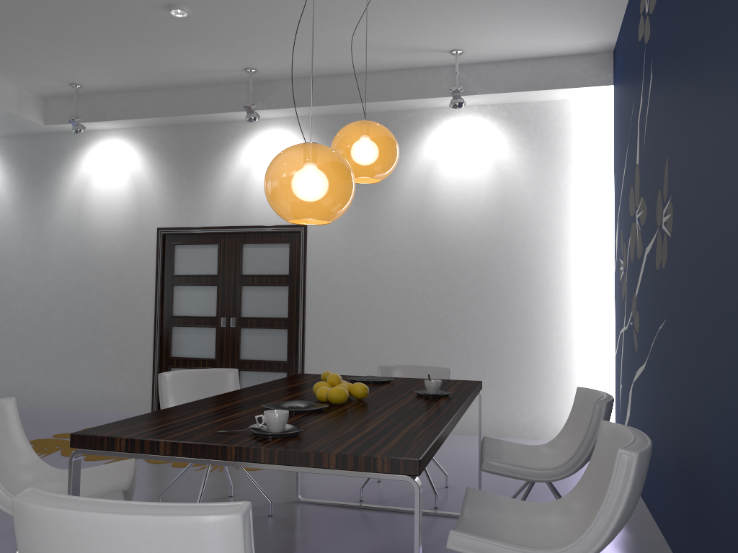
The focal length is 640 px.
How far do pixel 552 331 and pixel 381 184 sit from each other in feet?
7.21

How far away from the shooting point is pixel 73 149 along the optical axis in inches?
292

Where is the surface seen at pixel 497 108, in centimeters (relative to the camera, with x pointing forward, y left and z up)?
(620, -125, 163)

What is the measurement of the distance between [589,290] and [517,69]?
2.14 meters

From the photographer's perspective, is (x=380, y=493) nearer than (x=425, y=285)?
Yes

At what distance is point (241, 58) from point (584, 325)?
158 inches

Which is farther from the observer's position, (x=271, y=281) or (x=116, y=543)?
(x=271, y=281)

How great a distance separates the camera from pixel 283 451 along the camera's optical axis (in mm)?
1842

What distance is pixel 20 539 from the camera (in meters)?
1.31

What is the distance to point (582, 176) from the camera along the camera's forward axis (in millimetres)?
5965

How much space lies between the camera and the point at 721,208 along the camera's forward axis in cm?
234

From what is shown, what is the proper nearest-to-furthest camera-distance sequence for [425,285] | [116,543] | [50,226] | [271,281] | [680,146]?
1. [116,543]
2. [680,146]
3. [425,285]
4. [271,281]
5. [50,226]

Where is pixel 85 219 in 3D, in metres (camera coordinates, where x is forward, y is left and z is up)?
(7.32, 3.25, 0.66)

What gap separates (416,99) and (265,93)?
156 cm

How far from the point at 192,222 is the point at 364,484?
13.2ft

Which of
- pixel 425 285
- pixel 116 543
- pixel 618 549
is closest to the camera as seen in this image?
pixel 116 543

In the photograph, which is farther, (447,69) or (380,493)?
(447,69)

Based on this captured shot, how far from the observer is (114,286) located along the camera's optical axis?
7180 millimetres

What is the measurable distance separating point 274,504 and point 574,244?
365cm

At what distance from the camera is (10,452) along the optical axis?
2559 mm

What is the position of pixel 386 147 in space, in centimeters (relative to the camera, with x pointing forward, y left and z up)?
(318, -9, 64)

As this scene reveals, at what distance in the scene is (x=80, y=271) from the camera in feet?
24.0

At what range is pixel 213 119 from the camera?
6840 mm
